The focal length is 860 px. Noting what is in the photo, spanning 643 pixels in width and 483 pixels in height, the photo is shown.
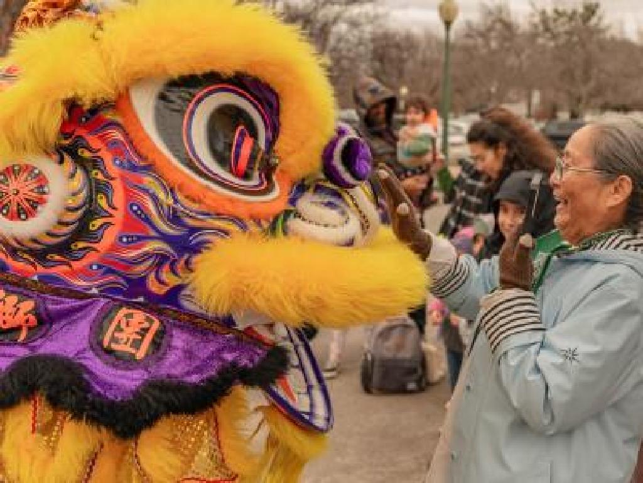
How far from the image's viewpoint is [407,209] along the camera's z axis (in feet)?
6.79

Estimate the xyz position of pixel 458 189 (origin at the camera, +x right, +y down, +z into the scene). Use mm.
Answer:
(723, -273, 4535)

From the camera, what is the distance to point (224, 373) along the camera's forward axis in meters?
1.69

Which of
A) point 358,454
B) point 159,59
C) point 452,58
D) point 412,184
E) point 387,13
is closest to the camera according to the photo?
point 159,59

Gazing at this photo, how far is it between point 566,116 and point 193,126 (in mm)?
35692

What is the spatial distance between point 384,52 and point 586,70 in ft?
29.7

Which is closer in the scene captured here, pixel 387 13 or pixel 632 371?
pixel 632 371

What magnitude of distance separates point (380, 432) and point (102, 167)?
9.30 ft

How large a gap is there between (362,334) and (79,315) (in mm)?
4174

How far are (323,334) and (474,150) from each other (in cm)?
220

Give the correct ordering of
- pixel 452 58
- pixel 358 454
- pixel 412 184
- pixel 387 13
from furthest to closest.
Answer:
pixel 452 58 → pixel 387 13 → pixel 412 184 → pixel 358 454

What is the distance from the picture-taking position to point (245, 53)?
1.71 m

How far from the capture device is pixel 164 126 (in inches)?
68.2

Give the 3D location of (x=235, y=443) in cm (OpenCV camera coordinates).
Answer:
(-18, 41, 175)

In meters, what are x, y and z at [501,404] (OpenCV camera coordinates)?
(0.38, 0.34, 1.80)

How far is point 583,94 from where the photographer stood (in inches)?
1062

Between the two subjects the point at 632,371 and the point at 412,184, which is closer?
the point at 632,371

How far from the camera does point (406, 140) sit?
5.25 m

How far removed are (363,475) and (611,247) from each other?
2.32 metres

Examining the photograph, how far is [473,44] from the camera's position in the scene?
3538 centimetres

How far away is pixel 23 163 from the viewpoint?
5.59ft

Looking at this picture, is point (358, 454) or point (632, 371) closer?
point (632, 371)

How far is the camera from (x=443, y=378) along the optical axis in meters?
5.02
